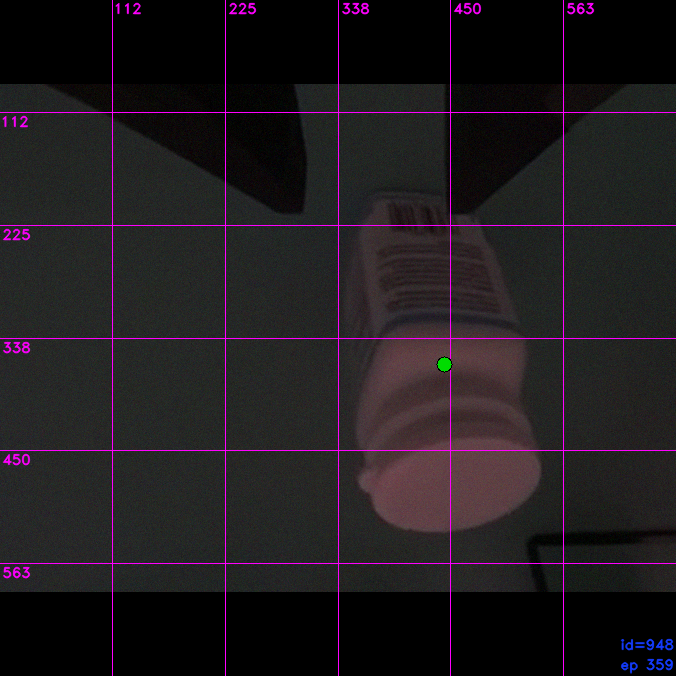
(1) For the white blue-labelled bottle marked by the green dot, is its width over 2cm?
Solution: yes
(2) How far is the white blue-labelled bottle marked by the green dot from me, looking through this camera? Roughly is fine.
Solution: 15cm
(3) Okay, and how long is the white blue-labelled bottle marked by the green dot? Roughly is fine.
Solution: 9cm
